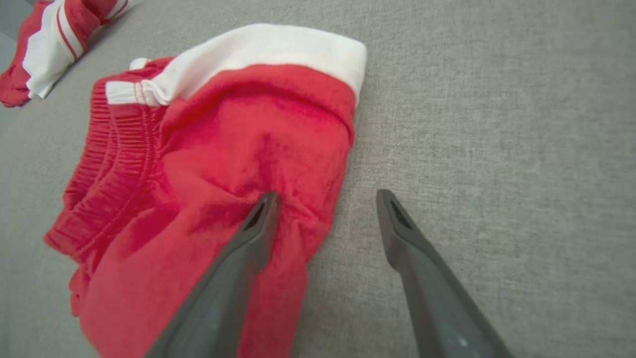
Checking: how far is the point at (x=528, y=81) from my camera right now?
11.0 centimeters
Work out how far the point at (x=151, y=127) is from the camera's viewpoint.
13.1 centimeters
Would you say the point at (x=529, y=107) sits under 25 centimeters away from the camera?
Yes
